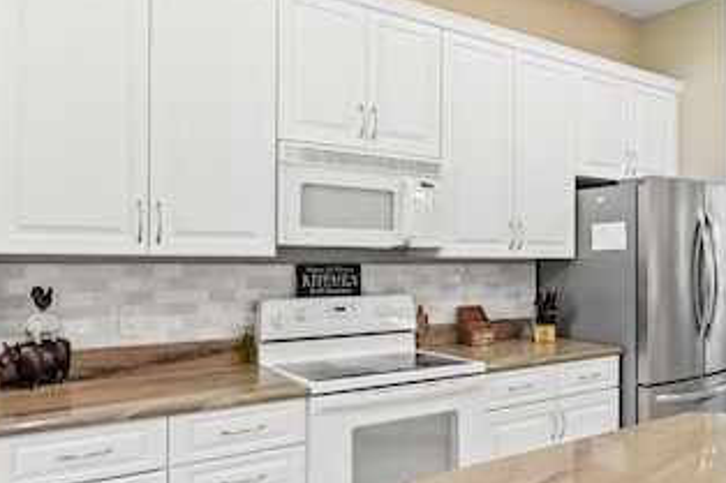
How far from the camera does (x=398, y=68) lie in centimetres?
293

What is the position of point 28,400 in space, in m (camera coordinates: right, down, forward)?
(-0.99, 0.49, 2.23)

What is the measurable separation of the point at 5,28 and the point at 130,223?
67 cm

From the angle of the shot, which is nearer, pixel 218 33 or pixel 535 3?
pixel 218 33

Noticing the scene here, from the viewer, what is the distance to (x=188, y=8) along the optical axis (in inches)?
99.6

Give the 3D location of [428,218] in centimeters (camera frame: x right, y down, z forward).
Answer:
(31, -10, 294)

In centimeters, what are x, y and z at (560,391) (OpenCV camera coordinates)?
(92, 70, 292)

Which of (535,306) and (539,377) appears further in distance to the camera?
(535,306)

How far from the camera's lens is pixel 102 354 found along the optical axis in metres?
2.65

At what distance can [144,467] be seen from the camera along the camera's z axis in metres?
2.14

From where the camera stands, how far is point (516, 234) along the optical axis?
324 cm

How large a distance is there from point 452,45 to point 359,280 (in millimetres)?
1184

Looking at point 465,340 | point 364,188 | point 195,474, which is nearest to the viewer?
point 195,474

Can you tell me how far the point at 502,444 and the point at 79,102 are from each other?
6.71 feet

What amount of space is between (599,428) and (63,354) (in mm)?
2298

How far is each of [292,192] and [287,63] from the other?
19.9 inches

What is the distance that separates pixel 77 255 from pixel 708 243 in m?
2.82

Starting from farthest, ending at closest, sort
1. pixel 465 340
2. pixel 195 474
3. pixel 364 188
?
pixel 465 340
pixel 364 188
pixel 195 474

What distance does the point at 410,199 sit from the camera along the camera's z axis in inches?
114

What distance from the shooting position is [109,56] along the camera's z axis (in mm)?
2407

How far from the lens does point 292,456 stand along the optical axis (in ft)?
7.62

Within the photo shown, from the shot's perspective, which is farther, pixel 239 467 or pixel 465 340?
pixel 465 340

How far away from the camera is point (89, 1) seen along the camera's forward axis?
2.39 metres
